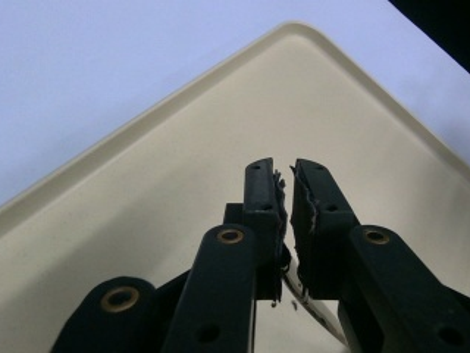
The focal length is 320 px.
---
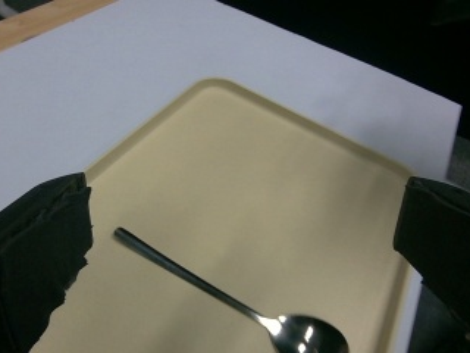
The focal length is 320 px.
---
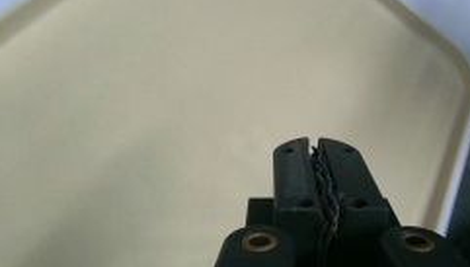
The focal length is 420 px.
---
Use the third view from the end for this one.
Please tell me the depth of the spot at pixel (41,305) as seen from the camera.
144 mm.
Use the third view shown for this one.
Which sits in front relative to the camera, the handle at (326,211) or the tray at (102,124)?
The handle.
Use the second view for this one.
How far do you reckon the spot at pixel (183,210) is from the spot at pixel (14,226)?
211 mm.
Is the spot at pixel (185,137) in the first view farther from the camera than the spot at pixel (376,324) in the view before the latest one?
No.
